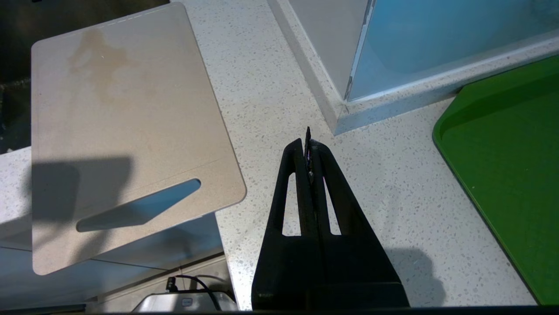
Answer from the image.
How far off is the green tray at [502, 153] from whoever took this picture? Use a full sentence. The green tray at [502, 153] sits 346mm from the camera.
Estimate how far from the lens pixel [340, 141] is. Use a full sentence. Pixel [340, 141] has a depth from the camera of 365mm.
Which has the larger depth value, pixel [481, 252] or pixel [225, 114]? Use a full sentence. Between pixel [481, 252] and pixel [225, 114], the object deeper in the scene is pixel [225, 114].
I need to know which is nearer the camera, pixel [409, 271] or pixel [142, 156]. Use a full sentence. Between pixel [409, 271] and pixel [142, 156], the one closer to the camera is pixel [409, 271].
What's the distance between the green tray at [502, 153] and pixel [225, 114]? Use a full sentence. The vector from the green tray at [502, 153] to pixel [225, 114] has a length of 359mm.
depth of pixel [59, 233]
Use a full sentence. From the viewpoint of this photo, pixel [59, 233] is 317mm away.
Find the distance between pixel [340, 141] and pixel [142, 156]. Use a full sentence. The distance from pixel [340, 141] to pixel [142, 156] is 255mm.
